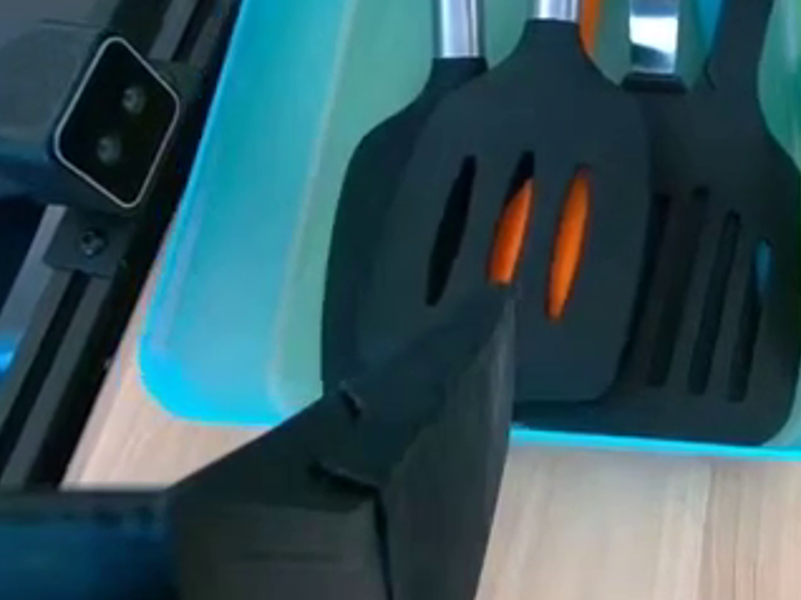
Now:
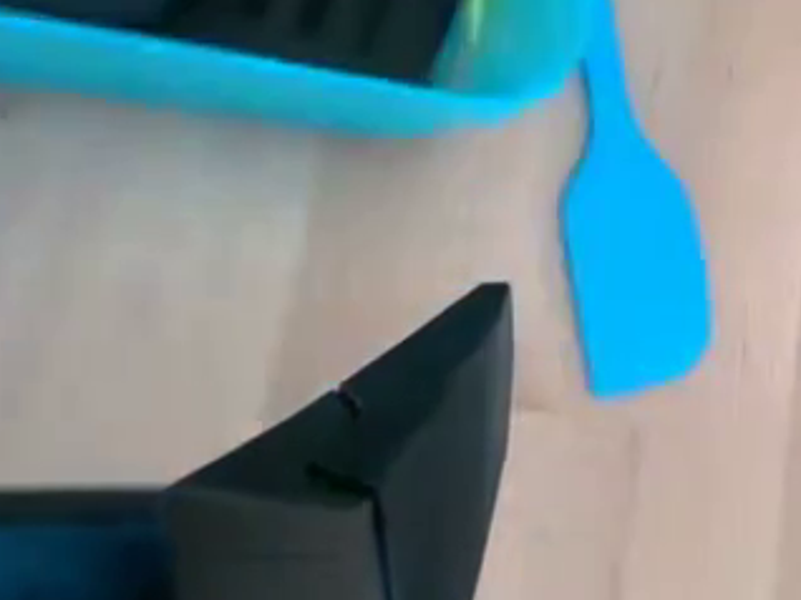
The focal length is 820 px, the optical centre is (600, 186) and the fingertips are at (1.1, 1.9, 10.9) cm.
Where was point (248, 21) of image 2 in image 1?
[655, 387]
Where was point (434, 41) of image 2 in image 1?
[790, 395]
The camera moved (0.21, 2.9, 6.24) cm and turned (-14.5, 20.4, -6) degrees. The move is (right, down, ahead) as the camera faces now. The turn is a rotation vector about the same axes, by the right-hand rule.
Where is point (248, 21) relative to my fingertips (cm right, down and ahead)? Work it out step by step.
Same point in image 1: (655, 387)
Lens distortion: small
Without the rotation = (655, 387) rotated by (14.5, -20.4, 6) degrees = (347, 167)
Shift in y = 167 - 21 = 146 px
Pixels from centre = 167 - 186 = -19 px
Depth = (focal length · move down - pixels from centre · move ahead) / shift = (820 · 2.9 - (-19) · 6.24) / 146 = (2378 - (-118.56)) / 146 = 2496.56 / 146 = 17.1 cm
Right of the camera = (x - centre x) · depth / focal length = (248 - 600) · 17.1 / 820 = -7.3 cm
Down from the camera = (y - centre y) · depth / focal length = (21 - 186) · 17.1 / 820 = -3.4 cm
Offset = (right, down, depth) - fingertips = (-7.3, -3.4, 17.1) - (1.1, 1.9, 10.9) = (-8.4, -5.3, 6.2) cm
Would closing now pinch that exact spot? no
